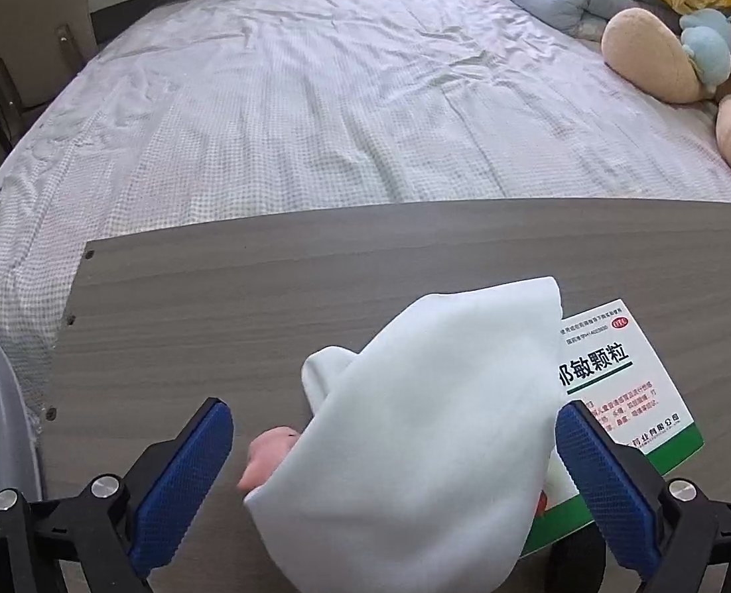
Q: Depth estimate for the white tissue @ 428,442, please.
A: Roughly 11 centimeters.
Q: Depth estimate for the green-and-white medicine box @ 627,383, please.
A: Roughly 13 centimeters.
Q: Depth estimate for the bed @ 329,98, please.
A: Roughly 50 centimeters.
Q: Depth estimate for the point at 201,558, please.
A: Roughly 13 centimeters.
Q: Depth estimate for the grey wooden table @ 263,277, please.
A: Roughly 21 centimeters.
